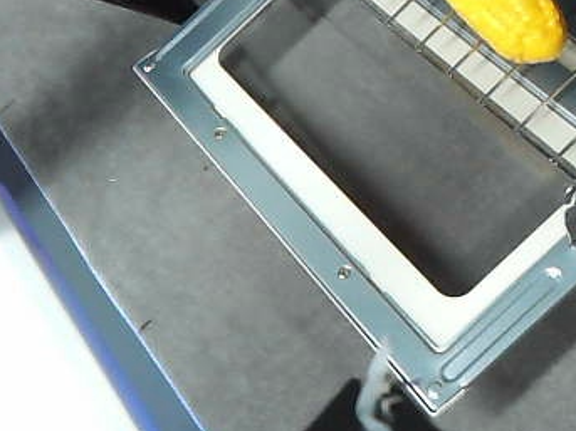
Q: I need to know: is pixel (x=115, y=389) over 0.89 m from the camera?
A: No.
